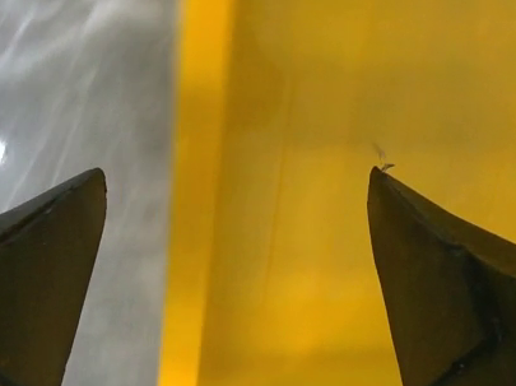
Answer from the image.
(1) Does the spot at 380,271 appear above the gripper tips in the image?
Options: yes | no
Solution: no
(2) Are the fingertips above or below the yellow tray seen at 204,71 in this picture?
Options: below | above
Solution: below
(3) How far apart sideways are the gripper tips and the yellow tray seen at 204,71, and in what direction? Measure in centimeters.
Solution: Left by 1.3 centimeters
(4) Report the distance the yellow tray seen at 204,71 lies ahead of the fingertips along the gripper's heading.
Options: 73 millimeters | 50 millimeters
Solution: 50 millimeters
